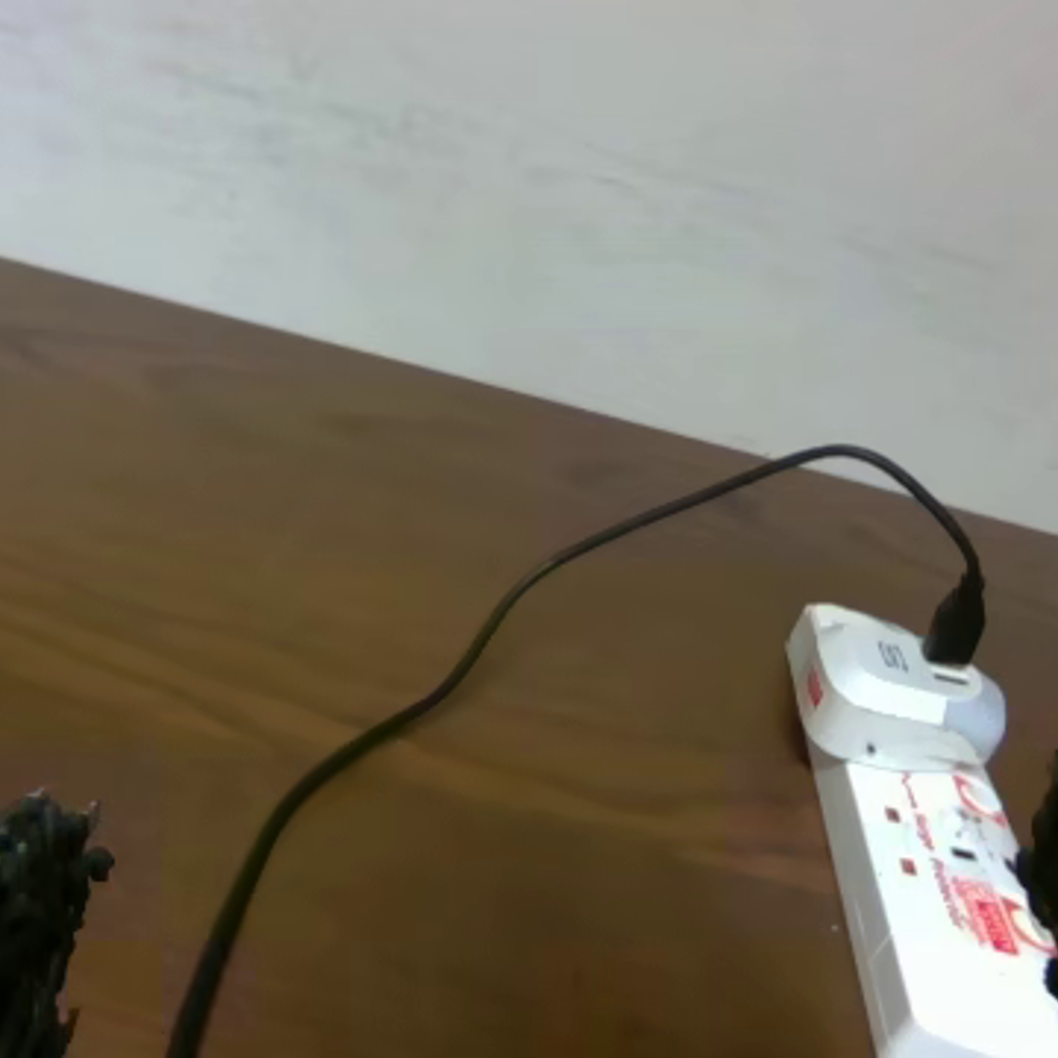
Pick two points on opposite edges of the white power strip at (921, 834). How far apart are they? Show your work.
True size ≈ 5.9 cm
Opposite edges: (828, 854), (1004, 817)
Apparent size = sqrt((1004 - 828)^2 + (854 - 817)^2) = 180 px
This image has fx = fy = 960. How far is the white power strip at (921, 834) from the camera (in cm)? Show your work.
Distance = focal length * true size / apparent size = 960 * 5.9 / 180 = 31.5 cm
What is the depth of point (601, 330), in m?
0.60
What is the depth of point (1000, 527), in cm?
62.3
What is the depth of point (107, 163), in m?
0.58
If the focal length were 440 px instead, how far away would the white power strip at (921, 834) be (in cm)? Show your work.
Distance = focal length * true size / apparent size = 440 * 5.9 / 180 = 14.4 cm
